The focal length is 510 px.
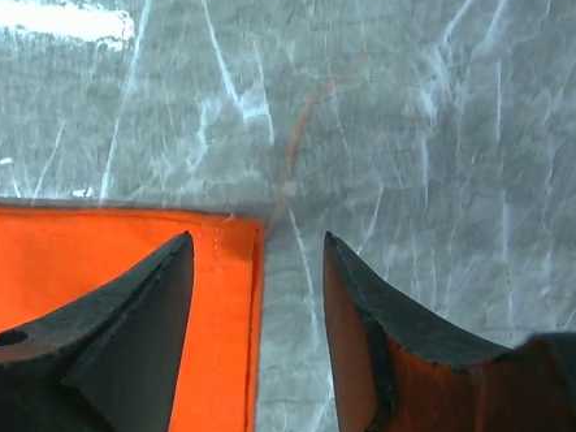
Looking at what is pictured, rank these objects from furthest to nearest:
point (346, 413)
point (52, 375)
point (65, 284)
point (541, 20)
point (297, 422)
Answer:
point (297, 422), point (65, 284), point (541, 20), point (346, 413), point (52, 375)

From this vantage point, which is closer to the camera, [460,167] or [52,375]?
[52,375]

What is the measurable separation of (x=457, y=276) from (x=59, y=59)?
158mm

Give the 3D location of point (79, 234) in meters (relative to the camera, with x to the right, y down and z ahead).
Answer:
(-0.075, 0.007, 0.183)

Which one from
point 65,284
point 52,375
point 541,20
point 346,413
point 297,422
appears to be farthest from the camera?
point 297,422

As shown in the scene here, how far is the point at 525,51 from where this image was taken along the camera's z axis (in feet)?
0.535

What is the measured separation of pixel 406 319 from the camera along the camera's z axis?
0.089m

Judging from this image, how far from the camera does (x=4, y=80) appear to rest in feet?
0.536

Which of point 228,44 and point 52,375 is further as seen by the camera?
point 228,44

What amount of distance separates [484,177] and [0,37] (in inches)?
6.63

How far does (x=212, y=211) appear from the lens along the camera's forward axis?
18.1cm

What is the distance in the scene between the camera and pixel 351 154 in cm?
17.4

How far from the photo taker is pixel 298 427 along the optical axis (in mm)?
215

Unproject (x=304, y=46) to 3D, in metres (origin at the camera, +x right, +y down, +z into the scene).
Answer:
(0.005, -0.055, 0.161)

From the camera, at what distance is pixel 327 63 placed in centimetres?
16.3

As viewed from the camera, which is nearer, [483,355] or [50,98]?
[483,355]

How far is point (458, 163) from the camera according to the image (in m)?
0.176

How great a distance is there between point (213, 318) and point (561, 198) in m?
0.133

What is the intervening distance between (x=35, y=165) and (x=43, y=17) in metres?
0.050

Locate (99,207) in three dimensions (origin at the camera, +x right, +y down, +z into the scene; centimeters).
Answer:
(-6.7, -0.3, 18.0)

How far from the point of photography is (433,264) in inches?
7.47

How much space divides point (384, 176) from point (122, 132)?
91 mm

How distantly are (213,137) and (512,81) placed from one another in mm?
101
